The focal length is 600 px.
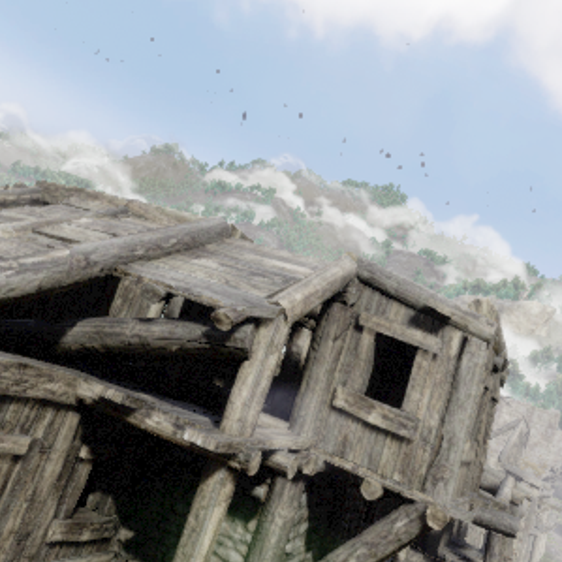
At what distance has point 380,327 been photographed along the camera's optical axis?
358 inches

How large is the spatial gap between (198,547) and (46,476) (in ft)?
7.97

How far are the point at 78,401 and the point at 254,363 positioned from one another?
256 cm

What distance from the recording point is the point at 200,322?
7.64 metres

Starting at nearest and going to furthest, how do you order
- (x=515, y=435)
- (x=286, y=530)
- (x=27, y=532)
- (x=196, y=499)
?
(x=196, y=499), (x=27, y=532), (x=286, y=530), (x=515, y=435)

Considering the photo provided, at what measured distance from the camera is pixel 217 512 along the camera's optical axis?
6977 mm

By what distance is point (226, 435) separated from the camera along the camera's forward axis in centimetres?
700

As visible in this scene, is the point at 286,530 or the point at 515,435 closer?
the point at 286,530

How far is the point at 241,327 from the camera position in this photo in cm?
735

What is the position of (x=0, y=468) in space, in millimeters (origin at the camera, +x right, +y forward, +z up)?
(-3365, 7258, -2310)

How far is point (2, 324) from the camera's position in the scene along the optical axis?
8812mm

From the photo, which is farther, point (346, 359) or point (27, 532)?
point (346, 359)

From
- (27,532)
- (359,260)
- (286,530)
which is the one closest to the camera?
(27,532)

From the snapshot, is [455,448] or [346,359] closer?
[455,448]

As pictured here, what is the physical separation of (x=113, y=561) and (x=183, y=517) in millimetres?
1370

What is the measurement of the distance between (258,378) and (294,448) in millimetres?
1657

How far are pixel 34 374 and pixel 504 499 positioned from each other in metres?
13.6

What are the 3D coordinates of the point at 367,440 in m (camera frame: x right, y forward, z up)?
(1.31, 8.80, -2.43)

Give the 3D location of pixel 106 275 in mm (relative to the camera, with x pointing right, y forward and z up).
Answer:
(-2263, 7957, 25)

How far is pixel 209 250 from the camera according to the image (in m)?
9.52

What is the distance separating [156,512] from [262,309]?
4.43 m

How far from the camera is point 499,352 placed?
1035cm

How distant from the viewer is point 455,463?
324 inches
